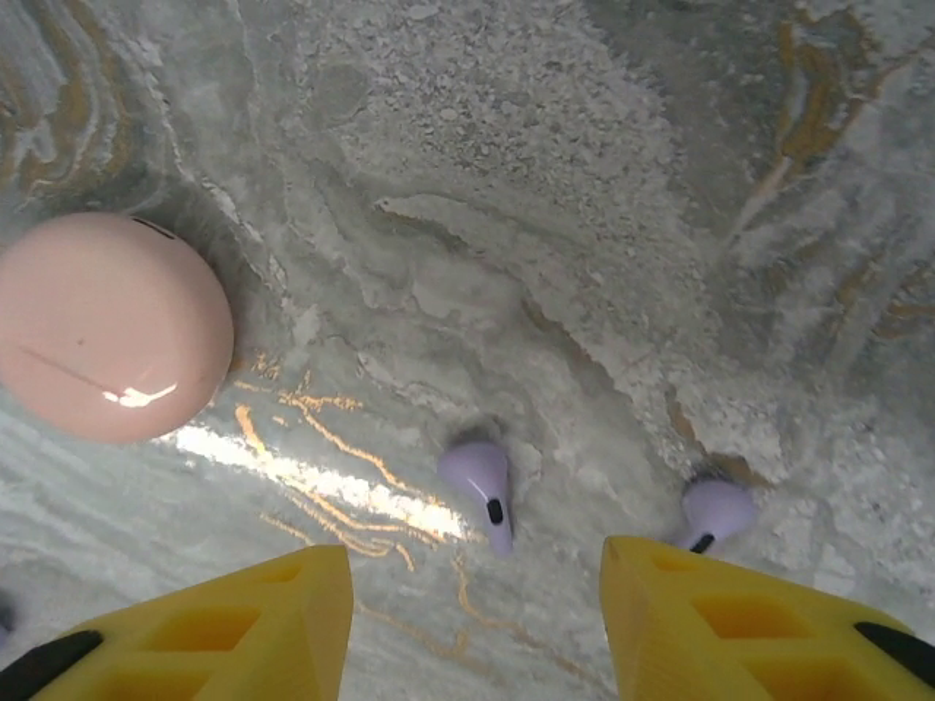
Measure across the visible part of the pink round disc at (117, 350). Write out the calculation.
True size ≈ 4.8 cm
Endpoints: (117, 215), (117, 443)
Size in pixels = 443 - 215 = 228 px
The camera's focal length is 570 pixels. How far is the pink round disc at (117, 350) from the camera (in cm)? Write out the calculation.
Depth = focal length · true size / size in pixels = 570 · 4.8 / 228 = 12.0 cm
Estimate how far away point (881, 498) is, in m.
0.144
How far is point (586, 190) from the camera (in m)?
0.125
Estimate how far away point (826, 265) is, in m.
0.129
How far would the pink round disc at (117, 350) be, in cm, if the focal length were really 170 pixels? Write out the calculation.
Depth = focal length · true size / size in pixels = 170 · 4.8 / 228 = 3.6 cm
